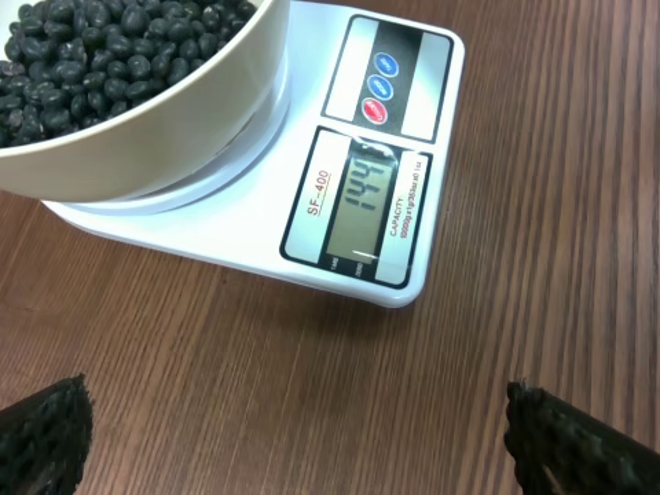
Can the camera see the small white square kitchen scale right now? yes
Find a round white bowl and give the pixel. (173,113)
